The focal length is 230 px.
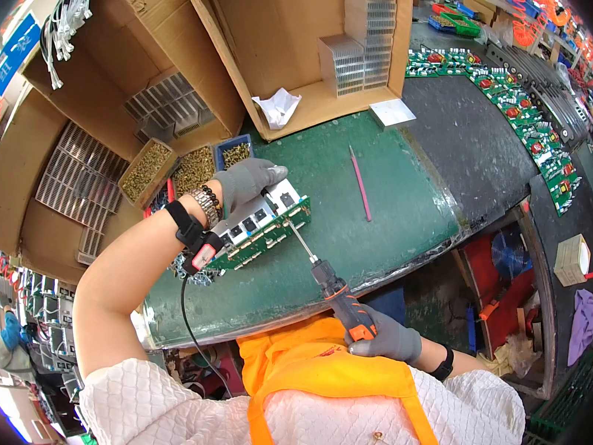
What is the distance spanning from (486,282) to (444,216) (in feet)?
2.047

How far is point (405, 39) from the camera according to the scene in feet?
1.219

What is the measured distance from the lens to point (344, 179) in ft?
1.637

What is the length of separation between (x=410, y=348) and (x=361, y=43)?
25.30 inches

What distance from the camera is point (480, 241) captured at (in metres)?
0.750

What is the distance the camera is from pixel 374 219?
46.3 cm

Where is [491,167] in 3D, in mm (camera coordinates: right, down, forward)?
(551, -148, 452)

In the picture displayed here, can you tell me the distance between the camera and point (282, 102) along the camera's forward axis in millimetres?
579

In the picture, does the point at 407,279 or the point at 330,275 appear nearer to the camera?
the point at 330,275

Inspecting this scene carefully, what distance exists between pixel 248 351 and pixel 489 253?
1.008m

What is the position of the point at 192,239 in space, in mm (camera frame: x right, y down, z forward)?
(-128, 21, 260)

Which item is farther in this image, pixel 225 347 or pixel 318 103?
pixel 225 347

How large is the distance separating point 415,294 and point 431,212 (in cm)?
81.5

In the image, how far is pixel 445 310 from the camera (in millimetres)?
988

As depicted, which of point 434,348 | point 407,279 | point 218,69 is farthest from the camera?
point 407,279

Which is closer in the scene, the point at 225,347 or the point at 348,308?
the point at 348,308

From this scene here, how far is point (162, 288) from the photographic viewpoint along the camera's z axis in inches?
19.08

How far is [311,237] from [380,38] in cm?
52.5

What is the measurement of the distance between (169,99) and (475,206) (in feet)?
2.877

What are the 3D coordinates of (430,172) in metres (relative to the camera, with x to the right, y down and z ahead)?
(0.324, -0.117, 0.471)

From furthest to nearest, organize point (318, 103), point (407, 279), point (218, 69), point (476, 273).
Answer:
1. point (407, 279)
2. point (476, 273)
3. point (318, 103)
4. point (218, 69)

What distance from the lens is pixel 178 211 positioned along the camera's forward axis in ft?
0.836

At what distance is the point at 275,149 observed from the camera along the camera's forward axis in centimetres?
55.2
